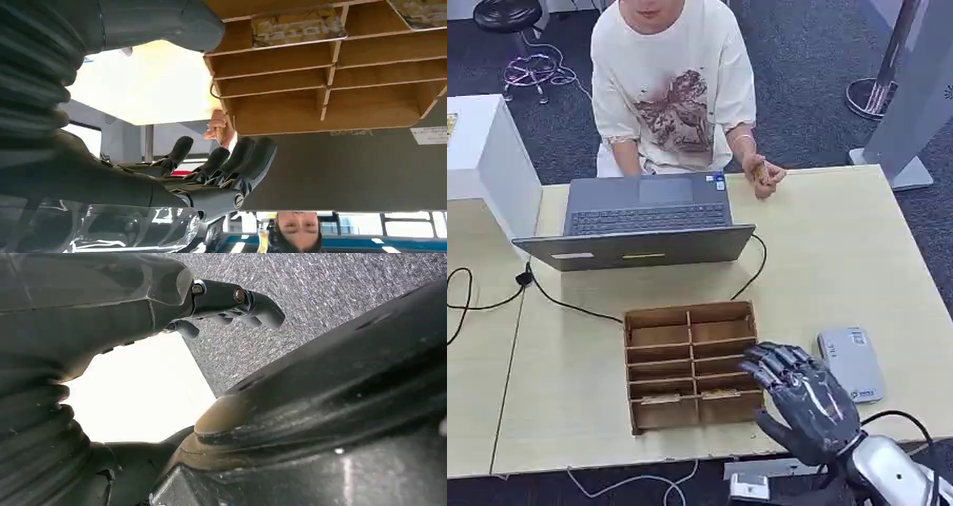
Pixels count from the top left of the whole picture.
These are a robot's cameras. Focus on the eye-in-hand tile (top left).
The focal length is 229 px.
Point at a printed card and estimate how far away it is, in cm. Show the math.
Pixel: (298, 27)
Edge pixels: (252, 32), (340, 22)
Span in the image = sqrt((340 - 252)^2 + (32 - 22)^2) = 89 px
True span ≈ 5.4 cm
Distance = focal length * true span / span in the image = 229 * 5.4 / 89 = 13.9 cm
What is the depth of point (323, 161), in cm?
33.6
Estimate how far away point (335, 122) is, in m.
0.251
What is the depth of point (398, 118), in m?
0.240
